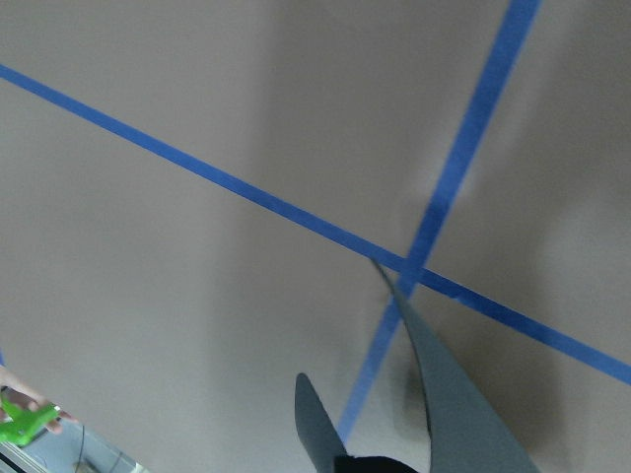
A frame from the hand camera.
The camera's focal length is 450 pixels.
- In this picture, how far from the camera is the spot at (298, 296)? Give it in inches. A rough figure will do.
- 11 in
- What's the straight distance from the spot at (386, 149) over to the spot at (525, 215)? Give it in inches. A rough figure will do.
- 3 in
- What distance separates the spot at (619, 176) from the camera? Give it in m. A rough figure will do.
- 0.18 m
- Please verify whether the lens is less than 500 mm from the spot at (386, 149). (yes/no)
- yes
